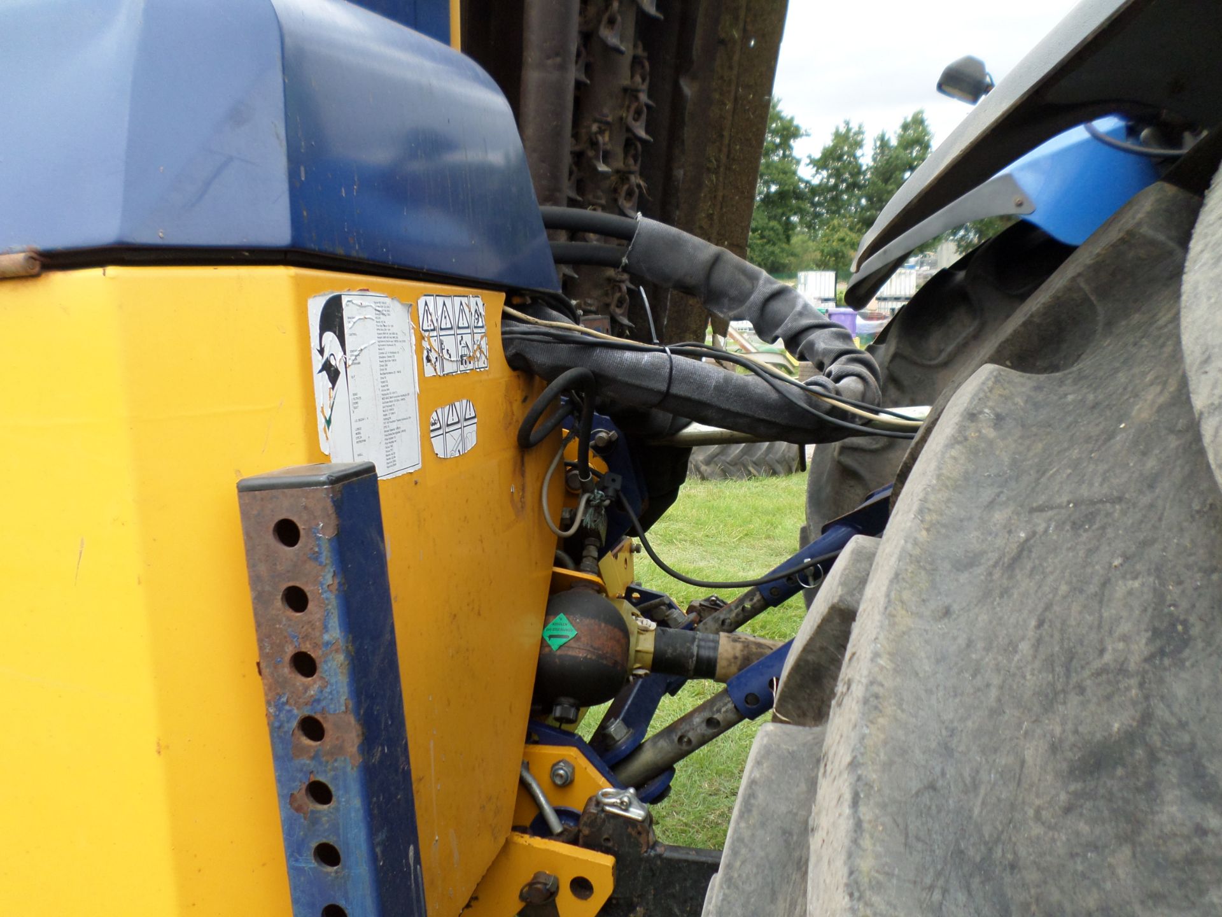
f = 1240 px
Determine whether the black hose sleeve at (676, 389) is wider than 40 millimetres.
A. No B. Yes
B. Yes
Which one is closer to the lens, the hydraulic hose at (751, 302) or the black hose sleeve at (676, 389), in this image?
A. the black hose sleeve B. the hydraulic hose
A. the black hose sleeve
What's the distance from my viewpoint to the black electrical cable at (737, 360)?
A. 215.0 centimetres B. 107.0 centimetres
A. 215.0 centimetres
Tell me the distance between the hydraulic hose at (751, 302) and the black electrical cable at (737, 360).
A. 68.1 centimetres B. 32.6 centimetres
B. 32.6 centimetres
